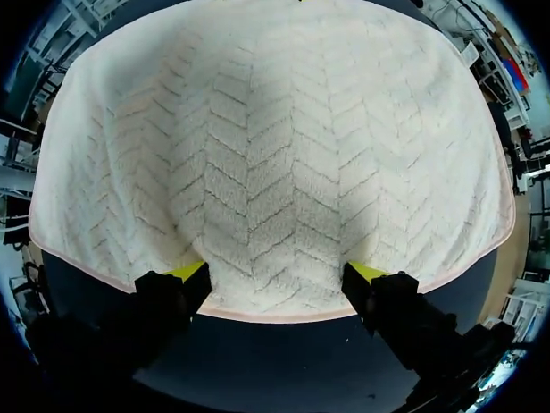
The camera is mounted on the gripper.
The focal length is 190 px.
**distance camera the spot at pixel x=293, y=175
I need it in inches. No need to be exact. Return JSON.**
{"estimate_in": 4}

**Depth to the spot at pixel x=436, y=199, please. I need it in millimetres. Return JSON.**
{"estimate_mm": 99}

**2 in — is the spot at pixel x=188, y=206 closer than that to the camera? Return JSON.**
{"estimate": false}

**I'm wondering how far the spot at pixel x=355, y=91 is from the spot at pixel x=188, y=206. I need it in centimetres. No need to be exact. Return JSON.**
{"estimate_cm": 13}

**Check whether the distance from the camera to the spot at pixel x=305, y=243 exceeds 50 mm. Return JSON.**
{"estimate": true}

